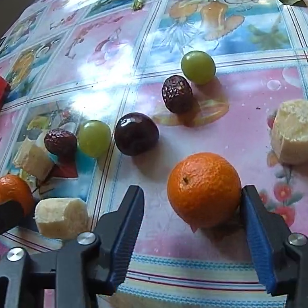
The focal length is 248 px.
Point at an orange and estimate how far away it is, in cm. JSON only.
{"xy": [205, 189], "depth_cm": 9.9}
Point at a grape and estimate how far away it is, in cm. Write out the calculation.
Pixel: (136, 133)
Opposite edges: (129, 113), (142, 153)
Apparent size = √((142 - 129)² + (153 - 113)²) = 42 px
True size ≈ 2.6 cm
Depth = focal length · true size / apparent size = 248 · 2.6 / 42 = 15.4 cm
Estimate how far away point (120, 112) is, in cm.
18.7
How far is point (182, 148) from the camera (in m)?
0.155
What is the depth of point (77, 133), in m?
0.189
